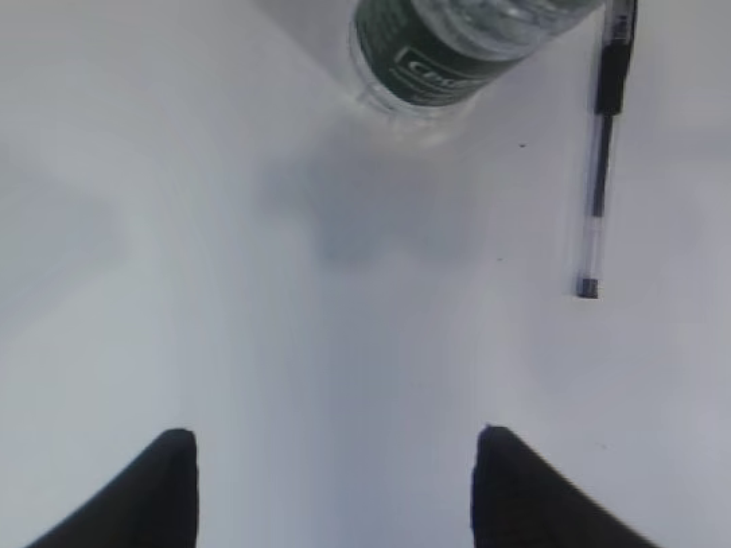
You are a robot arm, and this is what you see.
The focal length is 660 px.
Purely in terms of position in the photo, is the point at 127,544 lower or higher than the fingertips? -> lower
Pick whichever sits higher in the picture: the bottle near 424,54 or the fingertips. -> the bottle near 424,54
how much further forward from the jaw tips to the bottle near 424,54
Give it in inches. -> 5.0 inches
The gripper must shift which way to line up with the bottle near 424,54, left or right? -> right
